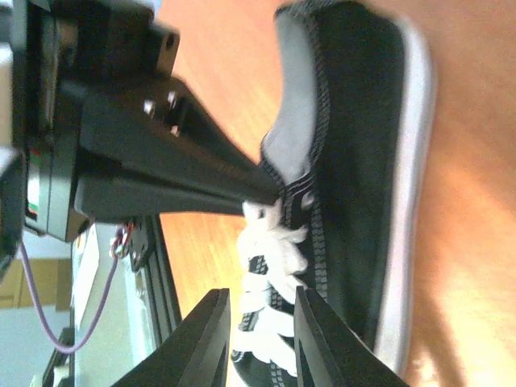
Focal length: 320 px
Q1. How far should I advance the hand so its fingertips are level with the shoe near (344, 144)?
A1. To be level with the shoe near (344, 144), the gripper must still advance 7.8 cm.

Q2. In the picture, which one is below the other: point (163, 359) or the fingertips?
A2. Point (163, 359) appears below the fingertips in the picture.

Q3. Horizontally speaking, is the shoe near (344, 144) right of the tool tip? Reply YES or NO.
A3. YES

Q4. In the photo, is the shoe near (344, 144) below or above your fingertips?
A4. In the photo, the shoe near (344, 144) is above the fingertips.

